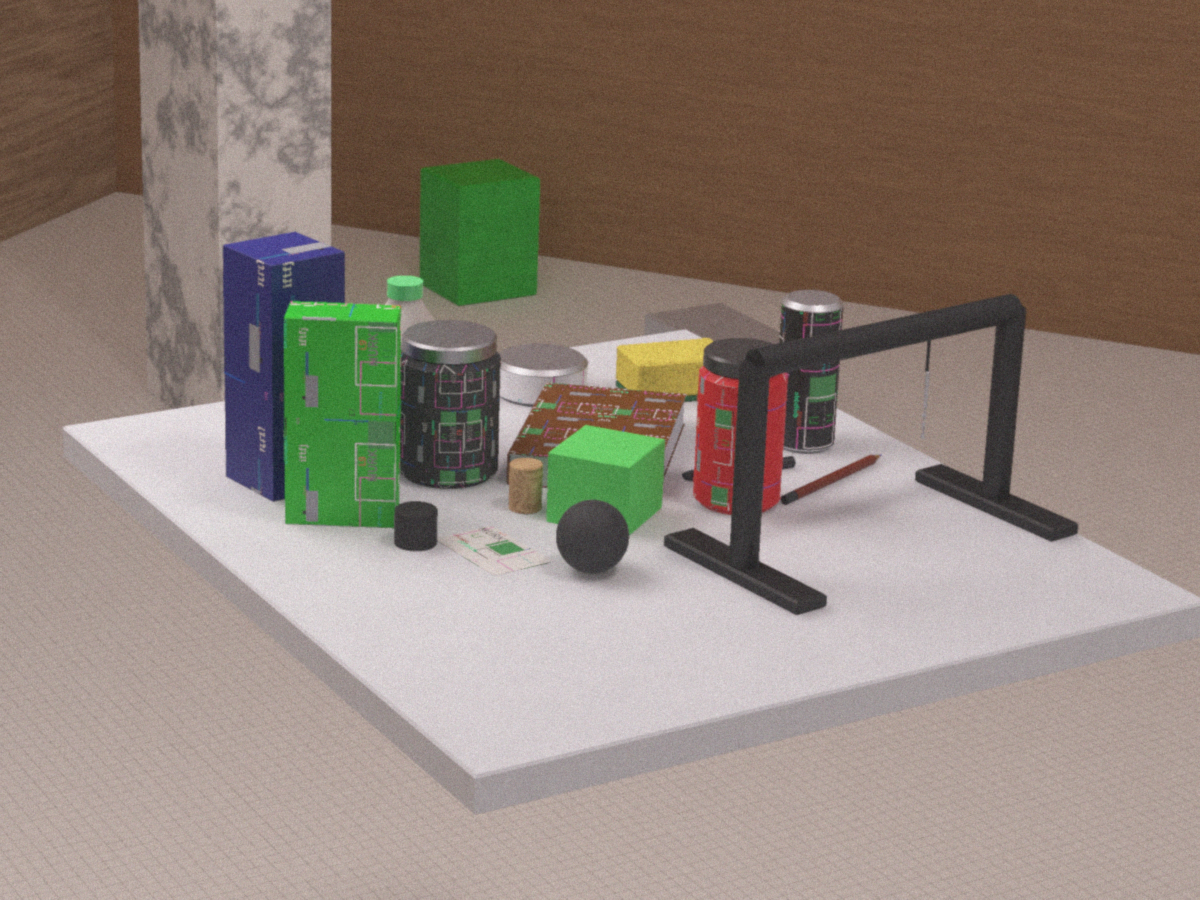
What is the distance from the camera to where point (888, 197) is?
18.108 ft

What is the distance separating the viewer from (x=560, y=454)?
2.244 meters

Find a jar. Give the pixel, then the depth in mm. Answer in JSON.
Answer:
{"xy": [449, 404], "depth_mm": 2298}

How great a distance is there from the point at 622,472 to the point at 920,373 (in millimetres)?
3052

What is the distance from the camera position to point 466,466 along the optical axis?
7.612ft

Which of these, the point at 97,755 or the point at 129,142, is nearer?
the point at 97,755

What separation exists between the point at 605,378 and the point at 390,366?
0.443 metres

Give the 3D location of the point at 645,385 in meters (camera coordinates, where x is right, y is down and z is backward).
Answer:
(0.041, -0.058, -2.531)

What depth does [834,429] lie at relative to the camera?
244.3 cm

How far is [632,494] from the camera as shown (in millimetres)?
2236

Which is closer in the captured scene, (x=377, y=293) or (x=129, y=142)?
(x=377, y=293)

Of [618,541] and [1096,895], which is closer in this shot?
[618,541]

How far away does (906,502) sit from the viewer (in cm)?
233.7

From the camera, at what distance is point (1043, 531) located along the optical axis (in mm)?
2268

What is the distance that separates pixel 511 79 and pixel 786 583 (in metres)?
3.728

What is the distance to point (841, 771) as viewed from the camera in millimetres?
3683

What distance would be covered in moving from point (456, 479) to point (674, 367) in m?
0.299

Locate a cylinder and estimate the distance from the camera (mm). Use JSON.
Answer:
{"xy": [415, 526], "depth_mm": 2193}

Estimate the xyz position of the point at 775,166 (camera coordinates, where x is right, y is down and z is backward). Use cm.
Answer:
(34.7, -56.1, -559.0)
